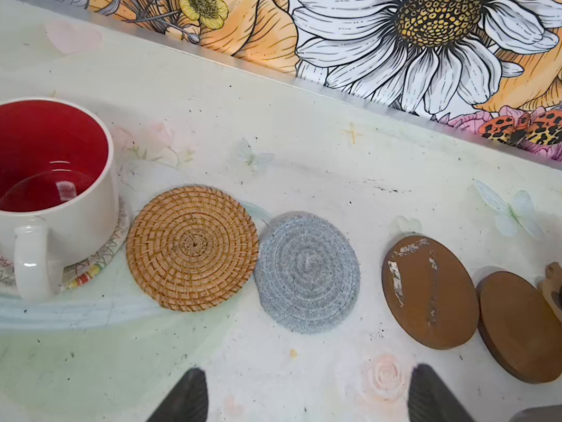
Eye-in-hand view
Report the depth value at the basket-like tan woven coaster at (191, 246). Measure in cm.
The basket-like tan woven coaster at (191, 246) sits about 31.6cm away.
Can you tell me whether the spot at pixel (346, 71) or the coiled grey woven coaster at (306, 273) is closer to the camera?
The coiled grey woven coaster at (306, 273) sits closer.
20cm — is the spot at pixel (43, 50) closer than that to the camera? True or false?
false
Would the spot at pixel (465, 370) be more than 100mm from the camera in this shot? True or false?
true
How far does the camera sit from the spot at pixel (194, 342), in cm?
Close to 28.7cm.
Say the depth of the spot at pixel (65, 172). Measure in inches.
Looks like 11.7in.
